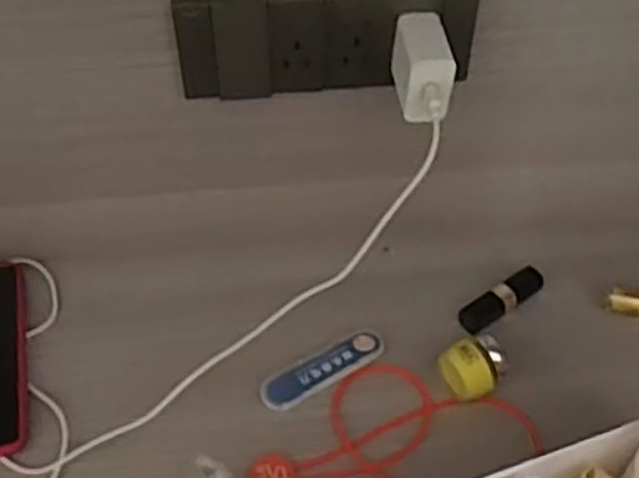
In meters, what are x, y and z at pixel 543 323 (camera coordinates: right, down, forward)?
(0.175, 0.066, 0.657)

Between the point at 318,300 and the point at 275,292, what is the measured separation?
3.7 cm

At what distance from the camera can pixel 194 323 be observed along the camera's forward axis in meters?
0.664

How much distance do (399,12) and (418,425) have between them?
28.5cm

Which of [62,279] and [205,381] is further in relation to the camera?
[62,279]

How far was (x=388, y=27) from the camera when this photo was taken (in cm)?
55.3

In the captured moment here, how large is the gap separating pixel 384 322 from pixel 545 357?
0.125 metres

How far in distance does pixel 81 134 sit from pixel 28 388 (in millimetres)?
188

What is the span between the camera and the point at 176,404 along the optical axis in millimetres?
600

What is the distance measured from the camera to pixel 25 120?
626 mm

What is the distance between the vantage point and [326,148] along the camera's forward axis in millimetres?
669

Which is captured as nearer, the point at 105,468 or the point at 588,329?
the point at 105,468

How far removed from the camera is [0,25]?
59.0 centimetres

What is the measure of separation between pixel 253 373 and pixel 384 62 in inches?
9.51

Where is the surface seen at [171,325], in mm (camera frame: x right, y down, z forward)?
(-114, 67, 661)

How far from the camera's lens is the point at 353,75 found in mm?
580

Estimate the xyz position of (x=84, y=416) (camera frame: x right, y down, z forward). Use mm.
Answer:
(-164, 124, 600)

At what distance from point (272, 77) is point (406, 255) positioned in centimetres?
20.3

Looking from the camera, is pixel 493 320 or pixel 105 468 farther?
pixel 493 320

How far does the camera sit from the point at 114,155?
0.657 meters

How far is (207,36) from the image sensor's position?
54.0 centimetres
